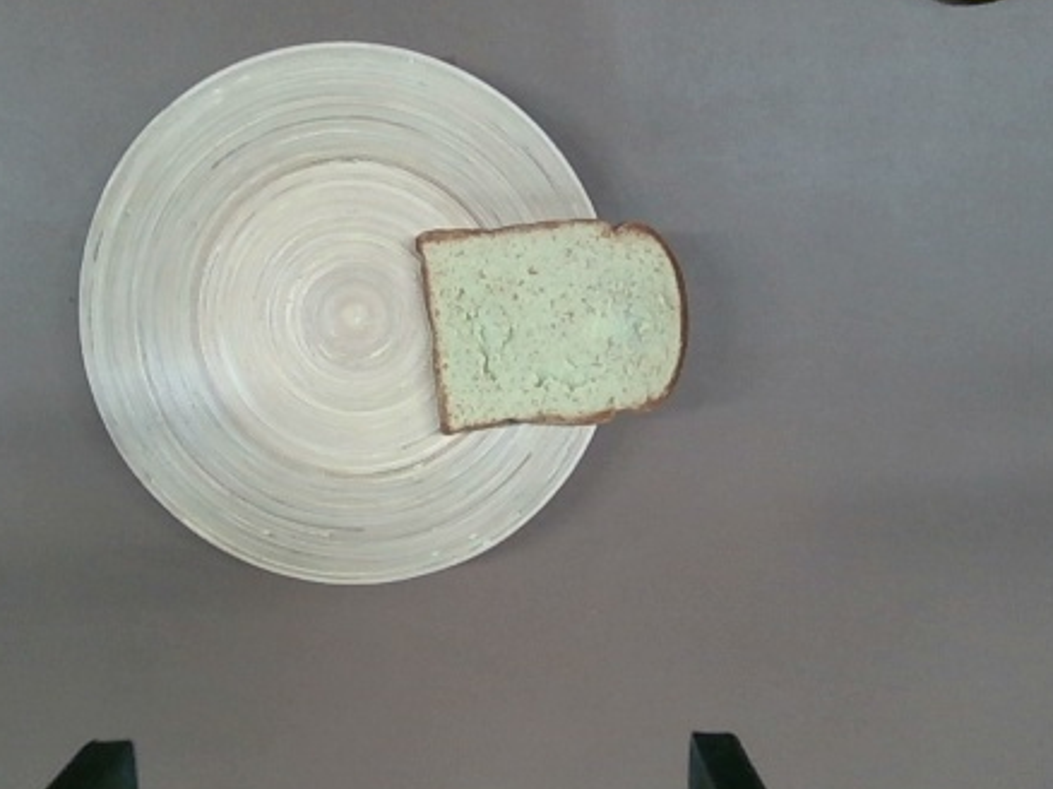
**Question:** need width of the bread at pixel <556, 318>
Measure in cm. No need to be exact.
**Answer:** 14 cm

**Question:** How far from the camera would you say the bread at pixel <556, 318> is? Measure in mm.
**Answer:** 506 mm

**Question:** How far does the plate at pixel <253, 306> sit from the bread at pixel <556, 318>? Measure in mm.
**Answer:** 180 mm

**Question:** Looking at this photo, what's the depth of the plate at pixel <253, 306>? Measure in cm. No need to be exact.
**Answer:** 55 cm

